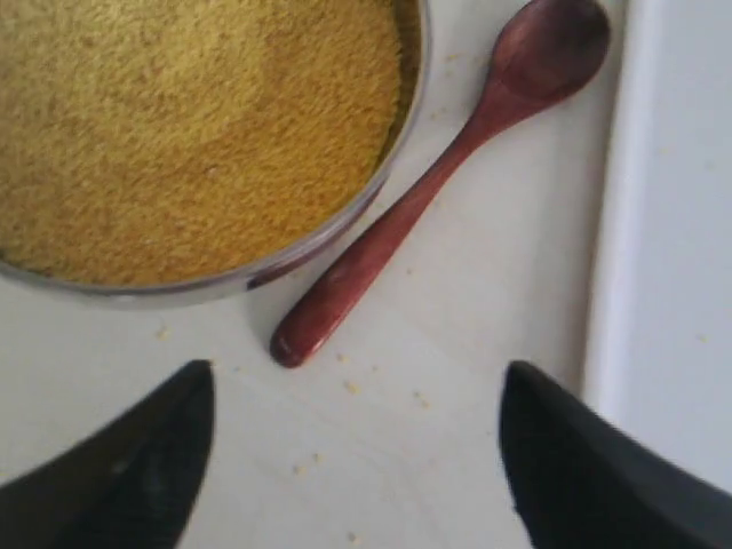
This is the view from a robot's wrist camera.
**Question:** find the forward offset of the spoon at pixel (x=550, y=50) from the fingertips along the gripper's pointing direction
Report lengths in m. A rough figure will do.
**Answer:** 0.14 m more.

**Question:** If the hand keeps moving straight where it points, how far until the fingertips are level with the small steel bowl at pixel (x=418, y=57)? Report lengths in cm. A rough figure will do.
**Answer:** Approx. 7 cm.

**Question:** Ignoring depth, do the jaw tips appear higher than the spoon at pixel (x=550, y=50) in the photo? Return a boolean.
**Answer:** False.

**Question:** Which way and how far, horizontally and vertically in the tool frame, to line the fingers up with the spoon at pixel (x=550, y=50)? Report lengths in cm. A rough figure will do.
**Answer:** The sideways and vertical offset from the gripper's axis to the spoon at pixel (x=550, y=50) is 8 cm to the right and 7 cm up.

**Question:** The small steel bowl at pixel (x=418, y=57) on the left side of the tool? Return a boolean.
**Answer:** False

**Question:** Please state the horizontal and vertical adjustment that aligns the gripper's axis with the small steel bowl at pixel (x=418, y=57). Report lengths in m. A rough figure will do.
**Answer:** Move 0.02 m to the right and 0.07 m up.

